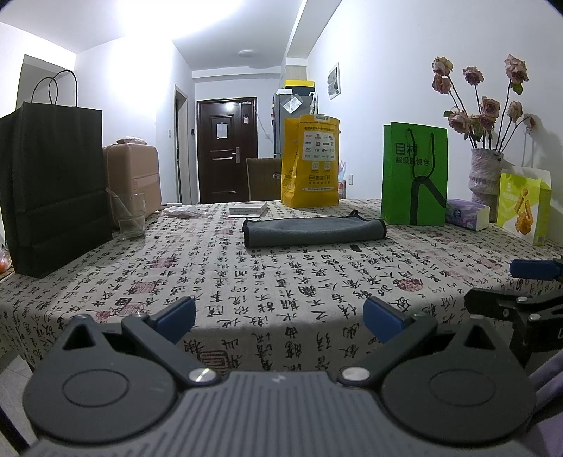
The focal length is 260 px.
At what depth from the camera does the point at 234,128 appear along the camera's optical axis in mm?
4816

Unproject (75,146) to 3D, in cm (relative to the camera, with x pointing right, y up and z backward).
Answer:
(-43.5, 18.9, -40.7)

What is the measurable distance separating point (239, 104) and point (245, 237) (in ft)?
16.420

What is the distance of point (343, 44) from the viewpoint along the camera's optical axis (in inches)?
78.88

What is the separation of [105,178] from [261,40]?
149.63 inches

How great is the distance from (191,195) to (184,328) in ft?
15.767

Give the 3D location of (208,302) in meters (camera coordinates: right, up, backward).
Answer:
(-0.090, -0.083, -0.310)

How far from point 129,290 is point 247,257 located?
0.207 m

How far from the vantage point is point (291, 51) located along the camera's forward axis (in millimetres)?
3326

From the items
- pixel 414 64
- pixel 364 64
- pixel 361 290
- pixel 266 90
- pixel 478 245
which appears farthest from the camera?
pixel 266 90

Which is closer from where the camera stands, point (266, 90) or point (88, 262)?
point (88, 262)

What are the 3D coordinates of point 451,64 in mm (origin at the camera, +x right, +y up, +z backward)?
(575, 576, -600)

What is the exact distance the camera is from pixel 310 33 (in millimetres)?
2645

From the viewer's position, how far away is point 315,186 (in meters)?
0.860

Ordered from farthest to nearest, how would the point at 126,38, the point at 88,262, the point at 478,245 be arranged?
the point at 126,38
the point at 478,245
the point at 88,262

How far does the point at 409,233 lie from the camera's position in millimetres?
576

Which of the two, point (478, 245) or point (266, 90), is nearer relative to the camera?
point (478, 245)

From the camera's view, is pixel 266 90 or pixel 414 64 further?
pixel 266 90

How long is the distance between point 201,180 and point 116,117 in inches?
99.43

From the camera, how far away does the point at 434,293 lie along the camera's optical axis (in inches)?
12.01

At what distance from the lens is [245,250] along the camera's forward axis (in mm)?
492

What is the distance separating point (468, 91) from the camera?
0.778 meters

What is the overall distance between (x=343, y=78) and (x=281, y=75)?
2.587 m
